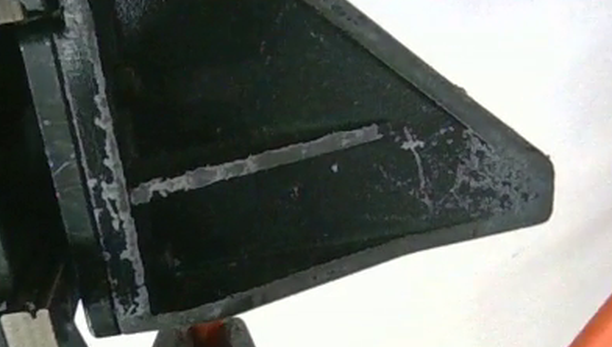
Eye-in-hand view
Could you estimate how far the spot at pixel [314, 78] is from the camera? Tell me briefly.
Answer: 11.3 centimetres.
Am I right that the spot at pixel [156, 82] is closer to the camera than the spot at pixel [228, 327], or not?
Answer: yes
Who's farther from the camera here, the spot at pixel [339, 118] or the spot at pixel [601, 64]? Tell me briefly.
Answer: Farther: the spot at pixel [601, 64]
Is the gap between the camera and the spot at pixel [484, 135] smaller than 20 centimetres?
Answer: yes
